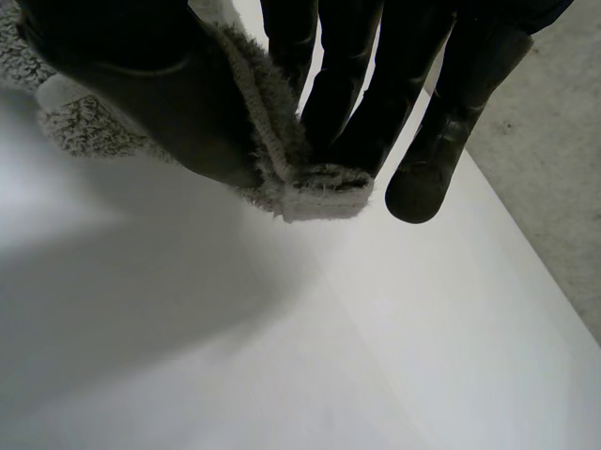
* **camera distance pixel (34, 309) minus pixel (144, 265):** -3.4 centimeters
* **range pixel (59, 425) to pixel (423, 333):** 23.8 centimeters
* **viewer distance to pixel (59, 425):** 11.8 centimeters
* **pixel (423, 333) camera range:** 28.1 centimeters
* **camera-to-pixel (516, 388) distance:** 34.1 centimeters
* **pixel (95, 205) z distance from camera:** 16.2 centimeters
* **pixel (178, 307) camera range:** 16.4 centimeters
